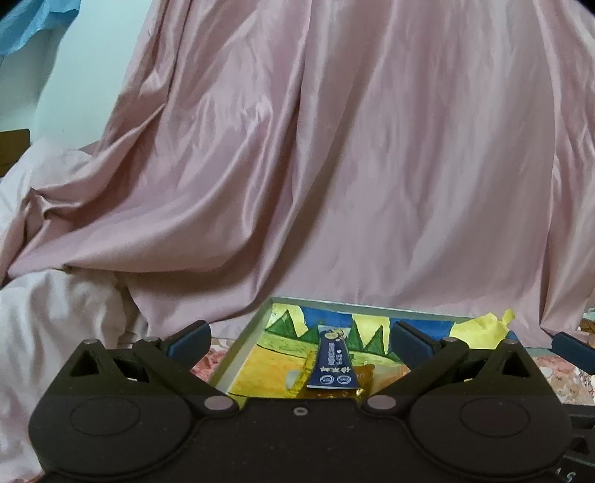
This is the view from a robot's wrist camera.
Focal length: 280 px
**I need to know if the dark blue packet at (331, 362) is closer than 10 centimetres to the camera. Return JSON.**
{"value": false}

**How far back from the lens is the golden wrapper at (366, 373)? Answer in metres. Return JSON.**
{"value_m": 0.235}

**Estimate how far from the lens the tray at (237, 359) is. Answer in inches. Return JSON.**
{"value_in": 11.6}

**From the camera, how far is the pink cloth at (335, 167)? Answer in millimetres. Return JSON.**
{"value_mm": 460}

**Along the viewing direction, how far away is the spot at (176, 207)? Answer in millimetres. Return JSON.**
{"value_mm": 304}

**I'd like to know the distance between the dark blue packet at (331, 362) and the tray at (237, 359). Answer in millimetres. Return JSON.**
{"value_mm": 111}

